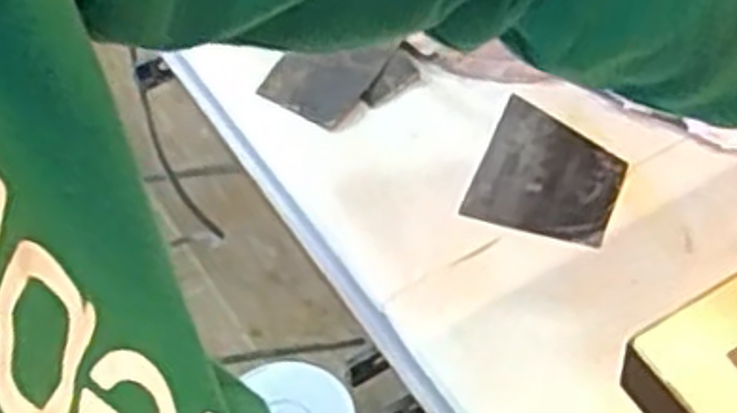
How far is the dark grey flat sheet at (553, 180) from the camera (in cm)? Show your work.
Edges: (483, 153), (612, 211)
Physical size ~ 9.9 cm
Size in the image = sqrt((612 - 483)**2 + (211 - 153)**2) = 141 px
Focal length ~ 1120 px
Distance = focal length * physical size / size in the image = 1120 * 9.9 / 141 = 78.6 cm
